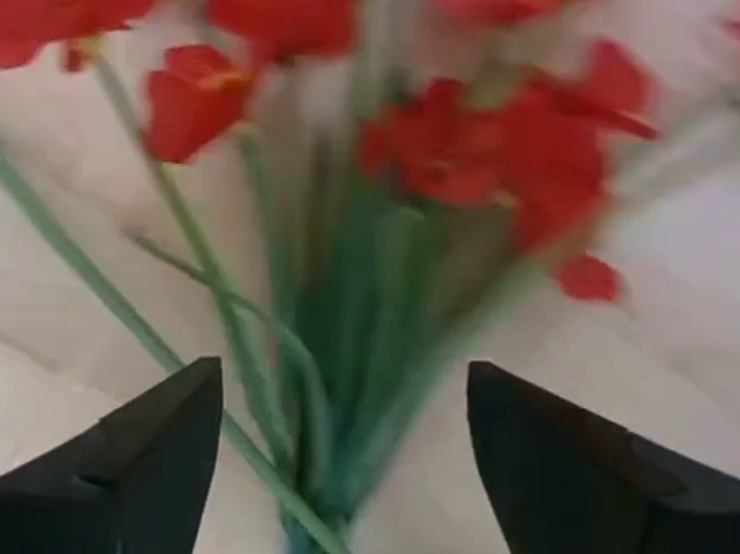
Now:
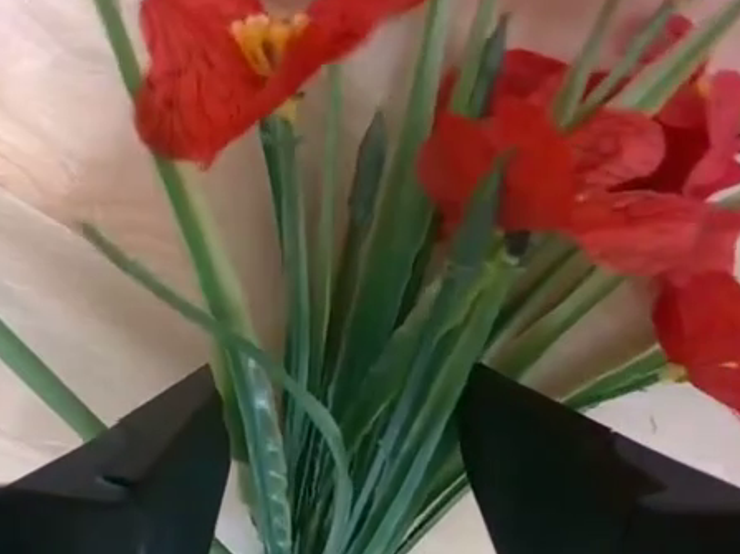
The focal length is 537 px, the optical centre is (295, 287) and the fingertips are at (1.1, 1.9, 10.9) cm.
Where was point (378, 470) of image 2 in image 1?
[346, 379]
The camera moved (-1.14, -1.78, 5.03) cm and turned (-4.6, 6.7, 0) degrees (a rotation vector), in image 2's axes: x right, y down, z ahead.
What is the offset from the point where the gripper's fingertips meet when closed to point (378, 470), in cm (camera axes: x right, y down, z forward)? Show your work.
In image 1: (346, 379)
Lens distortion: small
Corrected for the turn = (346, 379) rotated by (4.6, -6.7, 0) degrees = (283, 335)
Shift in y = 335 − 470 = -135 px
Pixels from centre = 335 − 287 = 48 px
Depth = (focal length × move down − pixels from centre × move ahead) / shift = (537 × (-1.78) − 48 × 5.03) / (-135) = (-955.86 − 241.44) / (-135) = -1197.3 / (-135) = 8.9 cm
Right of the camera = (x − centre x) × depth / focal length = (378 − 295) × 8.9 / 537 = 1.4 cm
Down from the camera = (y − centre y) × depth / focal length = (470 − 287) × 8.9 / 537 = 3.0 cm
Offset = (right, down, depth) − fingertips = (1.4, 3.0, 8.9) − (1.1, 1.9, 10.9) = (0.3, 1.1, -2.0) cm
Would the fingertips close on that exact spot? yes
